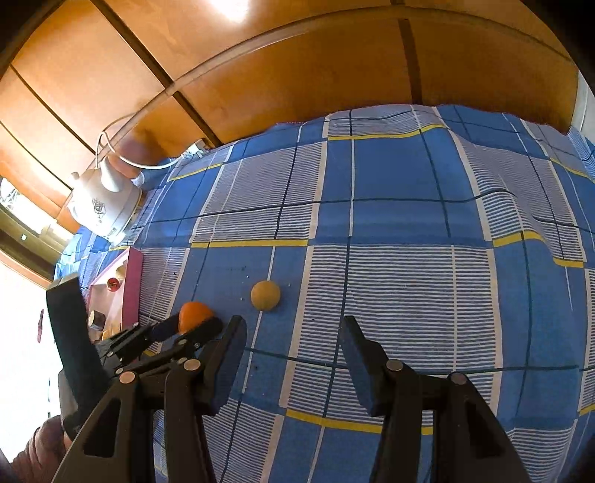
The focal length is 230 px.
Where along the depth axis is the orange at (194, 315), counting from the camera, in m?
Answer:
Somewhere near 0.201 meters.
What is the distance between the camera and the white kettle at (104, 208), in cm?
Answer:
Roughly 34.1 centimeters from the viewpoint.
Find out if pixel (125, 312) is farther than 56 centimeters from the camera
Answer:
no
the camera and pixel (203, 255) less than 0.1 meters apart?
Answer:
no
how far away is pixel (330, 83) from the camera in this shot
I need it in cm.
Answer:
About 26.4 centimeters.
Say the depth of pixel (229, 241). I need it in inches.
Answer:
10.3 inches or so.
